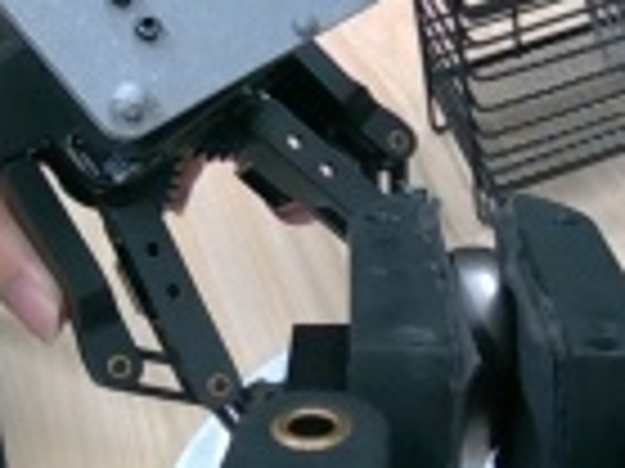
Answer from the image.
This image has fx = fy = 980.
1. Is the spot at <519, 101> at a shallower depth than the spot at <114, 456>?
No.
2. Is the spot at <523, 105> at a shallower depth than the spot at <249, 375>?
No.
3. Is the spot at <591, 425> at a shallower depth than the spot at <6, 159>?
Yes.
4. The spot at <222, 42> — depth, in inches? Number only.
6.6
5. Can you estimate how far the spot at <591, 425> is from the spot at <222, 42>, in inches? Number only.
4.3
